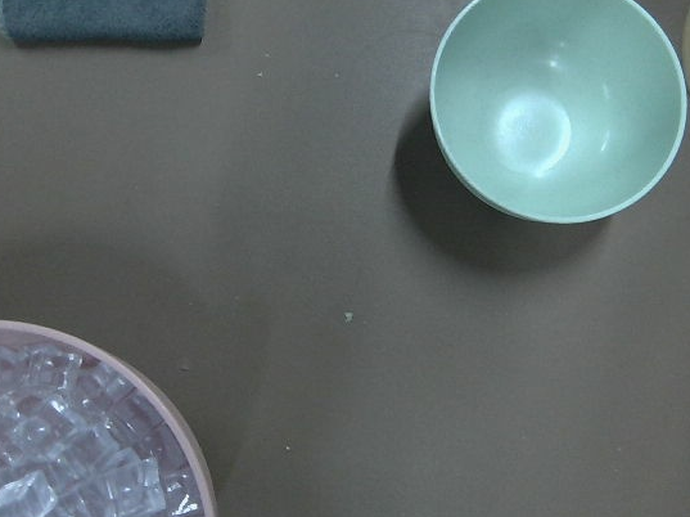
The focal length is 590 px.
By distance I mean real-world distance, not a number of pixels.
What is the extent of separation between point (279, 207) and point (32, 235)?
5.77 inches

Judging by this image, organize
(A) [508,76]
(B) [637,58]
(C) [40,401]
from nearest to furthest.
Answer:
(C) [40,401] → (B) [637,58] → (A) [508,76]

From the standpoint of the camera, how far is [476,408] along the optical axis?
34.4 cm

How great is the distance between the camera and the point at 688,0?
1.226ft

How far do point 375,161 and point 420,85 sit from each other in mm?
56

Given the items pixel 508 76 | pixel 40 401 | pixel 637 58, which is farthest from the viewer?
pixel 508 76

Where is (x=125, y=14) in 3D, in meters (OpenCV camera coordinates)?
(-0.132, -0.146, 0.359)

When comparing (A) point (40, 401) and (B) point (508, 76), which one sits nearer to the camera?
(A) point (40, 401)

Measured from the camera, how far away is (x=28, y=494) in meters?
0.280

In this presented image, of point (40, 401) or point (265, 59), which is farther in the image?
point (265, 59)

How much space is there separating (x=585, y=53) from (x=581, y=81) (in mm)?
17

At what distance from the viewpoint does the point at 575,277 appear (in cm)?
35.3

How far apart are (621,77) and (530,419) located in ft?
0.666

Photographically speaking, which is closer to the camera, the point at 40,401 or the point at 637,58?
the point at 40,401

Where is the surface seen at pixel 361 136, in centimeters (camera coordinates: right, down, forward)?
(1.0, -7.4, 36.3)

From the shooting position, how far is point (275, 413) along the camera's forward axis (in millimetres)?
343

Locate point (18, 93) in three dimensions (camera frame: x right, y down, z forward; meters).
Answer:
(-0.198, -0.100, 0.365)

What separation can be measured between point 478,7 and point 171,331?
24.8 cm

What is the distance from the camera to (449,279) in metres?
0.353

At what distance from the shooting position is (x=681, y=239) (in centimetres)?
35.6

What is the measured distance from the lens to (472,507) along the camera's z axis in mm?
338

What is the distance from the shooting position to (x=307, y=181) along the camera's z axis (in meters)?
0.359

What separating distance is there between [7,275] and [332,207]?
0.641 ft
